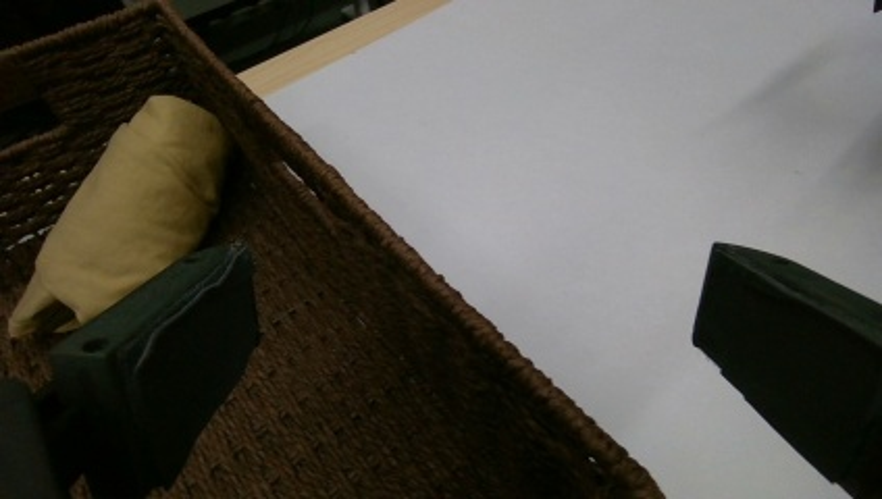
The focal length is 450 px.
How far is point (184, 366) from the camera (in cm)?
6.7
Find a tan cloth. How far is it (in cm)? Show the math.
Position in the image: (142, 206)
Edge pixels: (64, 329), (205, 113)
Span in pixels = √((205 − 64)² + (329 − 113)²) = 258 px
Actual span ≈ 16.0 cm
Distance from the camera = focal length × actual span / span in pixels = 450 × 16.0 / 258 = 27.9 cm
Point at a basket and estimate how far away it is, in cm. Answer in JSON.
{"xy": [390, 404], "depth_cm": 23.1}
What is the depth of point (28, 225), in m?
0.316
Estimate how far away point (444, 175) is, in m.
0.339
